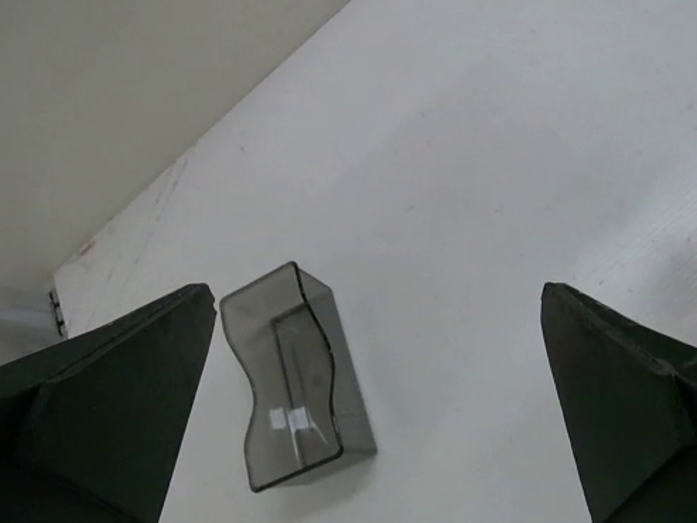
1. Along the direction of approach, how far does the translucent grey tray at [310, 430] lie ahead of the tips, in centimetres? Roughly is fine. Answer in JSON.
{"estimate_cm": 8}
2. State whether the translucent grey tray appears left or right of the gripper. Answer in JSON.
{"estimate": "left"}
